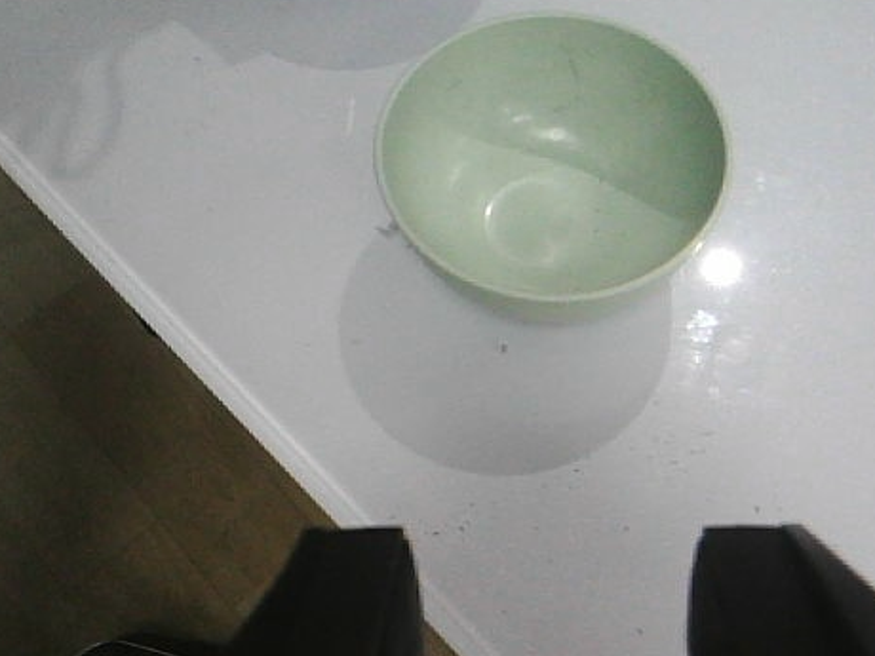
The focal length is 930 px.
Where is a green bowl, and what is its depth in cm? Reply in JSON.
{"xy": [552, 156], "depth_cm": 42.2}
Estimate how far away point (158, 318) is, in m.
0.390
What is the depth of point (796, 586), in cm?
9.6
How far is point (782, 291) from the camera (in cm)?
39.8
